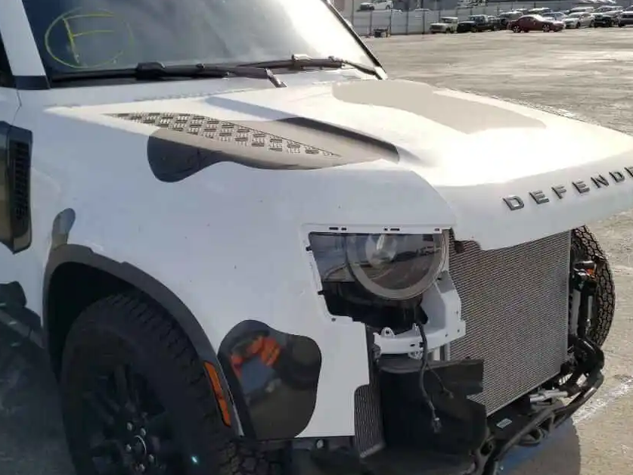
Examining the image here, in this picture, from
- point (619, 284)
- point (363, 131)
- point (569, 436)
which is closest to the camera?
point (363, 131)

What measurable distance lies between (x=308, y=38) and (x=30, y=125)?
146 centimetres

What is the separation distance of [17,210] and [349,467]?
149 cm

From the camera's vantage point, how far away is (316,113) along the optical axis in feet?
8.75

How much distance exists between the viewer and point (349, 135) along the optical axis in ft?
7.78

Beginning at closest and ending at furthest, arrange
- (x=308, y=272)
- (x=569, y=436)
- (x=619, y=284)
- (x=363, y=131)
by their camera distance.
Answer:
(x=308, y=272) → (x=363, y=131) → (x=569, y=436) → (x=619, y=284)

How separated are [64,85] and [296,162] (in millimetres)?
1258

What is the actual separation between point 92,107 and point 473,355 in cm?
154

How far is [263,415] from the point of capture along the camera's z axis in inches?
79.8

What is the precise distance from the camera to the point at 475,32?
2554 inches

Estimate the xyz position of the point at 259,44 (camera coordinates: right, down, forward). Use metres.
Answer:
(-0.25, -0.83, 3.53)

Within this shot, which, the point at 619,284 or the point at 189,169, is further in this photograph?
the point at 619,284

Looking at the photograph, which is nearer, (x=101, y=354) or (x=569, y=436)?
(x=101, y=354)

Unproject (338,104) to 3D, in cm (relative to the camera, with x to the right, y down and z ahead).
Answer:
(7, -46, 286)

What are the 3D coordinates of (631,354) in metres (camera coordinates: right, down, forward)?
(1.64, 0.61, 4.40)

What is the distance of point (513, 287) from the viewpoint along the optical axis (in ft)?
8.49

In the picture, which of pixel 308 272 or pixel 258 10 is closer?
pixel 308 272

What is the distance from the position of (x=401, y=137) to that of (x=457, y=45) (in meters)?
42.0

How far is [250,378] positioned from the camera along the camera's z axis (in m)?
2.01

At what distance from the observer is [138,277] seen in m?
2.21

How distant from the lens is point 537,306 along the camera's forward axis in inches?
108

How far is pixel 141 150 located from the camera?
2343 millimetres

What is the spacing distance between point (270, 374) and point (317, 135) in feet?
2.44
